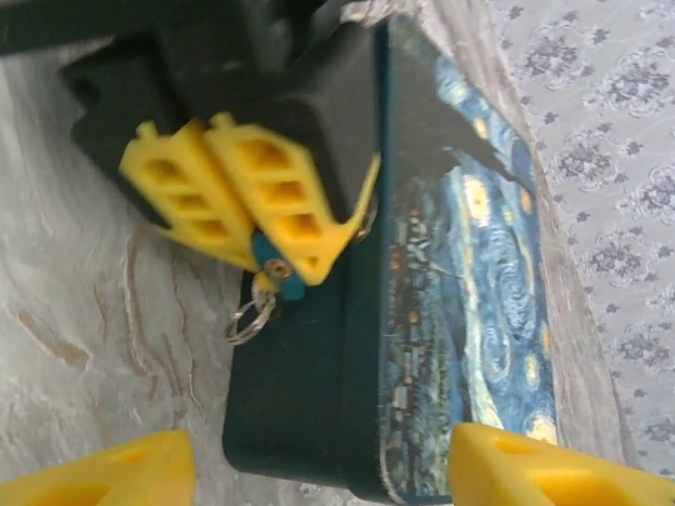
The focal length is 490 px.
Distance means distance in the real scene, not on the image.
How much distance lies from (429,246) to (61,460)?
13.1cm

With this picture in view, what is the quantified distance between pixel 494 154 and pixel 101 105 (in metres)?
0.18

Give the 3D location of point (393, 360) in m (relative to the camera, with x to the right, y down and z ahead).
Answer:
(0.016, 0.031, 0.140)

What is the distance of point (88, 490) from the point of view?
0.07 metres

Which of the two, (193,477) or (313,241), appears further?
(313,241)

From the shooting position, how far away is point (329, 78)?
95mm

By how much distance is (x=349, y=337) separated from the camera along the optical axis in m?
0.14

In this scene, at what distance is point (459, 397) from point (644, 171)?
46.4cm

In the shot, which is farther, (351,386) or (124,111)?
(351,386)

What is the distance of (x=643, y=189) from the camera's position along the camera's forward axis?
51.9 cm

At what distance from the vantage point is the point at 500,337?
19.4 cm

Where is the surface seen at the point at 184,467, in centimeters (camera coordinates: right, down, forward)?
(-2.8, 3.9, 8.7)

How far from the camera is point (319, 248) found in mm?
127

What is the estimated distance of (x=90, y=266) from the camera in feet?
0.50

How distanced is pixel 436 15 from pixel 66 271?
36.4 centimetres

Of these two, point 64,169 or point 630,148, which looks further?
point 630,148

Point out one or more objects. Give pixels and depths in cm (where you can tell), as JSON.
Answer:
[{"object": "box", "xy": [289, 390], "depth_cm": 15.6}, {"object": "thin ring", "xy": [249, 324]}, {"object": "padlock", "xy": [279, 282], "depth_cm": 14.4}]

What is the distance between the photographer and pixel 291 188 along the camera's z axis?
0.12 metres
